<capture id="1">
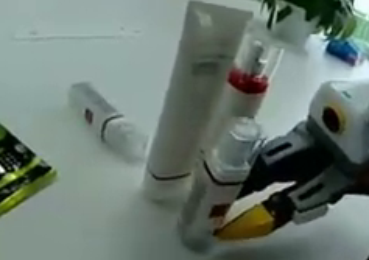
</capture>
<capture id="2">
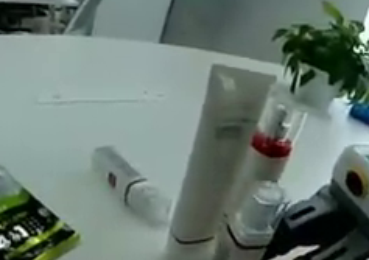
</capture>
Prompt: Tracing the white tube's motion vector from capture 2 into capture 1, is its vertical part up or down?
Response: Up

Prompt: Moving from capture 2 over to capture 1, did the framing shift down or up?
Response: Down

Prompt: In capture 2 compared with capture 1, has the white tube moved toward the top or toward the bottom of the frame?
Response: Toward the bottom

